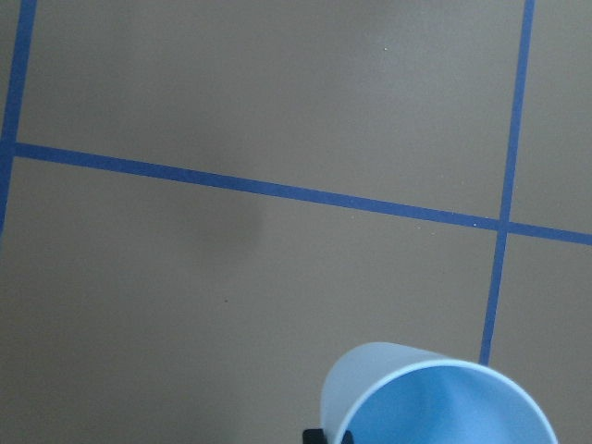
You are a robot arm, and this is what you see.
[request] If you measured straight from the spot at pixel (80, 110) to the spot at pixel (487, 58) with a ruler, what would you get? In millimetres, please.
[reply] 335 millimeters
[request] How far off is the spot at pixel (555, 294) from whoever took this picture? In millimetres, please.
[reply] 398 millimeters
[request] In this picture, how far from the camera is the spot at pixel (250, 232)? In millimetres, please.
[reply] 338 millimeters
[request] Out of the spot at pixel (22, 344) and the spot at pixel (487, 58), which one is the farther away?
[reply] the spot at pixel (487, 58)
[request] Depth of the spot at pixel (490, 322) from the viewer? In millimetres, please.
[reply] 386 millimeters
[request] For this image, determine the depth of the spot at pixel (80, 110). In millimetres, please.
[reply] 309 millimeters
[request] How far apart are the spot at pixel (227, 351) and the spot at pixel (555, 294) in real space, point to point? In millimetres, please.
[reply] 303 millimeters
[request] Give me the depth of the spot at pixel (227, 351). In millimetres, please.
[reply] 339 millimeters
